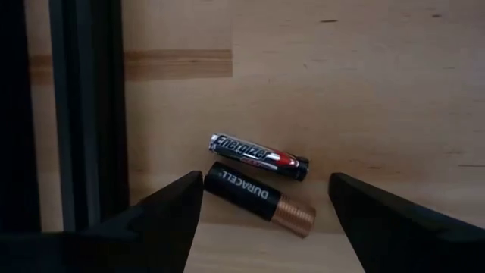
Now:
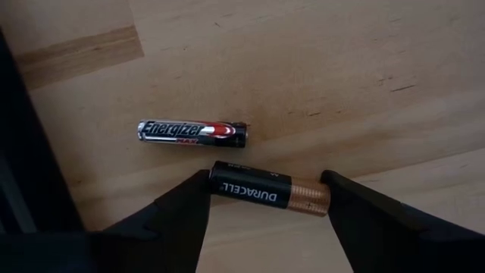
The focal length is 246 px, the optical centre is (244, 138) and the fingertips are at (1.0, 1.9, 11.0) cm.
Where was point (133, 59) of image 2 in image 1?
[222, 77]
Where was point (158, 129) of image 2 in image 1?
[229, 144]
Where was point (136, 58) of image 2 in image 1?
[224, 77]
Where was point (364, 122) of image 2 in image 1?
[421, 188]
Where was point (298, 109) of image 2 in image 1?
[360, 159]
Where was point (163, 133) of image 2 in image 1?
[232, 149]
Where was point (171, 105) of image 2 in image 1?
[243, 126]
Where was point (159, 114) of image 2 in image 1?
[231, 130]
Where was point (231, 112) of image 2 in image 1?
[296, 146]
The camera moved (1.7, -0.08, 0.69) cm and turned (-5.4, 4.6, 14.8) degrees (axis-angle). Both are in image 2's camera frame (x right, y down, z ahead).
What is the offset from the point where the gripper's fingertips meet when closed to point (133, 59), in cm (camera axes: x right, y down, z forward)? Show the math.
In image 1: (222, 77)
Lens distortion: small
With the camera's turn undone = (222, 77) rotated by (5.4, -4.6, -14.8) degrees = (183, 62)
Parallax in x = 183 - 133 = 50 px
Pixels from centre = 183 - 244 = -61 px
Depth = (focal length * move right - pixels from centre * move ahead) / parallax = (246 * 1.7 - (-61) * 0.69) / 50 = (418.2 - (-42.09)) / 50 = 460.29 / 50 = 9.2 cm
Right of the camera = (x - centre x) * depth / focal length = (133 - 244) * 9.2 / 246 = -4.2 cm
Down from the camera = (y - centre y) * depth / focal length = (59 - 138) * 9.2 / 246 = -3.0 cm
Offset = (right, down, depth) - fingertips = (-4.2, -3.0, 9.2) - (1.0, 1.9, 11.0) = (-5.2, -4.9, -1.8) cm
Between the fingers? no
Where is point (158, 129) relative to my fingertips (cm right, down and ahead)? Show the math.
In image 1: (229, 144)
Lens distortion: small
With the camera's turn undone = (229, 144) rotated by (5.4, -4.6, -14.8) degrees = (208, 127)
Parallax in x = 208 - 158 = 50 px
Pixels from centre = 208 - 244 = -36 px
Depth = (focal length * move right - pixels from centre * move ahead) / parallax = (246 * 1.7 - (-36) * 0.69) / 50 = (418.2 - (-24.84)) / 50 = 443.04 / 50 = 8.9 cm
Right of the camera = (x - centre x) * depth / focal length = (158 - 244) * 8.9 / 246 = -3.1 cm
Down from the camera = (y - centre y) * depth / focal length = (129 - 138) * 8.9 / 246 = -0.3 cm
Offset = (right, down, depth) - fingertips = (-3.1, -0.3, 8.9) - (1.0, 1.9, 11.0) = (-4.1, -2.2, -2.1) cm
Between the fingers? no
